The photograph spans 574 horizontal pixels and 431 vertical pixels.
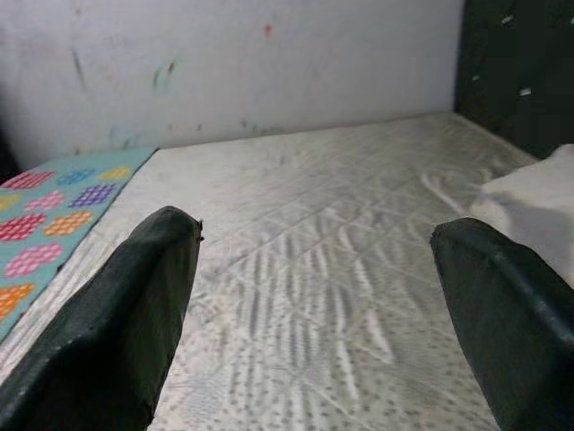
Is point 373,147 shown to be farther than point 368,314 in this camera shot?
Yes

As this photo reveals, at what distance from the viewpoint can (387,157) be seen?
1.16 m

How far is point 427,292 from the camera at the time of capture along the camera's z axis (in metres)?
0.63

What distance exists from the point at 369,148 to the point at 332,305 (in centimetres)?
74.1

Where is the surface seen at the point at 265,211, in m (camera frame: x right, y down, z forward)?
(-0.056, -0.002, 0.941)

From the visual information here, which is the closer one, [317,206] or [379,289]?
[379,289]

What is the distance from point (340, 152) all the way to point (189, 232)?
46.82 inches

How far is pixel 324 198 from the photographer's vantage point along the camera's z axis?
96.8 centimetres

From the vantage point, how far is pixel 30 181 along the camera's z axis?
1.31 metres

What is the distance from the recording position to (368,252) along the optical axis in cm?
74.6

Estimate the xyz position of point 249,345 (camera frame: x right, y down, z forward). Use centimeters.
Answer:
(-6.0, 21.0, 57.7)

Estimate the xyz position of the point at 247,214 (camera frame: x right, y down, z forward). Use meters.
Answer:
(-0.105, 0.005, 0.944)

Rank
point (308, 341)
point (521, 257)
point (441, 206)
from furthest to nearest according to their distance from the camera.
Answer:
1. point (441, 206)
2. point (308, 341)
3. point (521, 257)

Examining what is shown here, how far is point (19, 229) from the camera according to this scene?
1.02 metres

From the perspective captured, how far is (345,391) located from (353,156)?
0.83 meters

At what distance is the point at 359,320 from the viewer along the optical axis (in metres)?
0.59

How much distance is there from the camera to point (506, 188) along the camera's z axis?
723 mm

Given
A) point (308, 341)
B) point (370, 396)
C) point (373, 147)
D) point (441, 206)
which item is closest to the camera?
point (370, 396)

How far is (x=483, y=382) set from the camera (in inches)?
3.21

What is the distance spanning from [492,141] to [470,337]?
1.26 meters

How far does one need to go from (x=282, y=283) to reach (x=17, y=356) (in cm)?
46.8

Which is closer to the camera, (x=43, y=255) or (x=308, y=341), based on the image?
(x=308, y=341)
